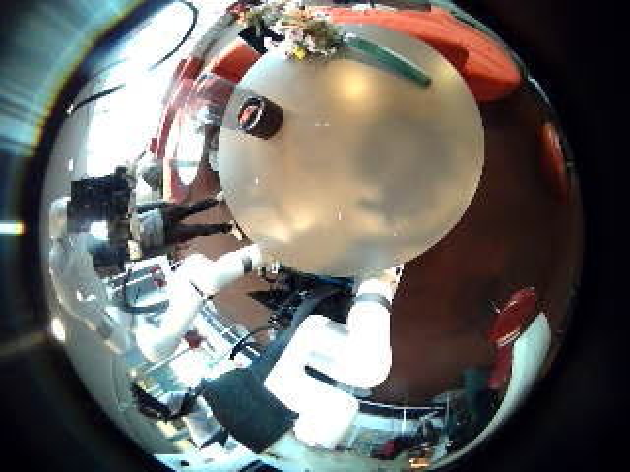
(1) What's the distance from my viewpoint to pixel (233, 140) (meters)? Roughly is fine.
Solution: I'd say 0.49 meters.
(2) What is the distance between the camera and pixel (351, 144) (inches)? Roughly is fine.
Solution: Roughly 12 inches.
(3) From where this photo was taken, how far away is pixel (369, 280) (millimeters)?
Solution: I'd estimate 373 millimeters.
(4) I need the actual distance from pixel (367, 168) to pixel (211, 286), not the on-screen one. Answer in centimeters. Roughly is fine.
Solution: Straight line: 52 centimeters.
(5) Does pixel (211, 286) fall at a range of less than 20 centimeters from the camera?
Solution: No
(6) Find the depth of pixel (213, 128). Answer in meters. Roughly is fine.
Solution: About 1.49 meters from the camera.
